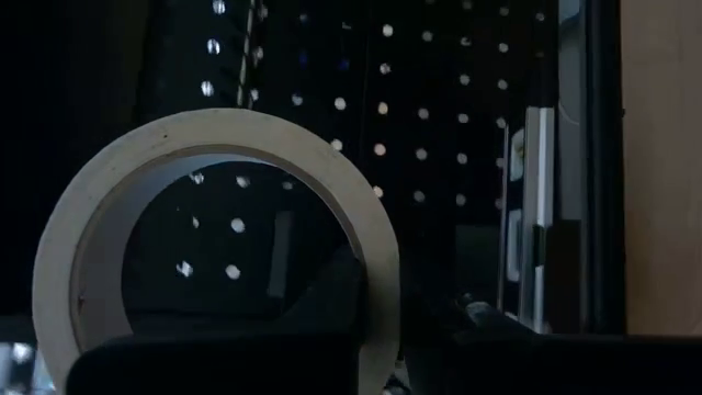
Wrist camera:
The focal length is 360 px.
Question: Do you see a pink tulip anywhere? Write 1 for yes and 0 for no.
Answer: 0

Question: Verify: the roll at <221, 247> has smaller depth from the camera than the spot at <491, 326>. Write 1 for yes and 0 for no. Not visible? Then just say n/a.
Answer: 0

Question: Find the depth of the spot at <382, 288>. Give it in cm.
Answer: 9.7 cm

